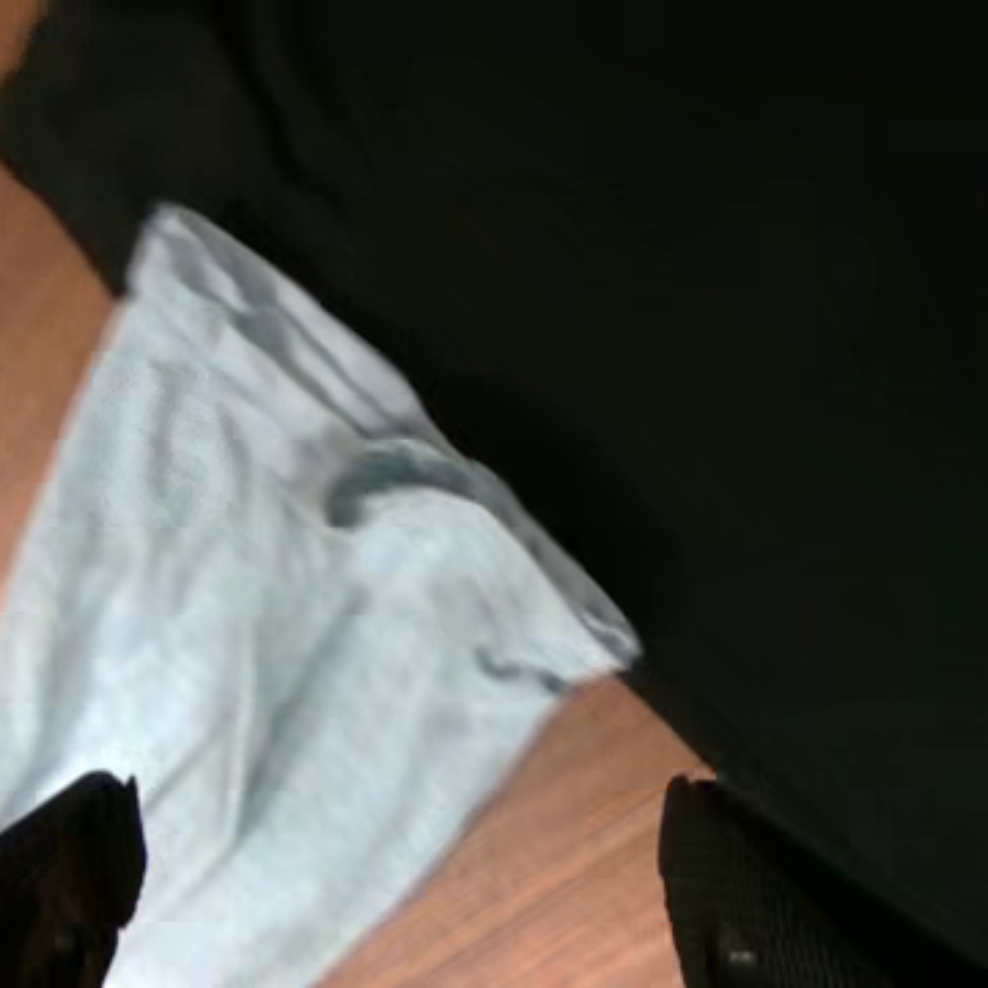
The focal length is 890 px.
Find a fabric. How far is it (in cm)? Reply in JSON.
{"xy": [303, 629], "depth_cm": 29.3}
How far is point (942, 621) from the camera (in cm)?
22.4
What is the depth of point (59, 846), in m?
0.075
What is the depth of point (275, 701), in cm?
30.0
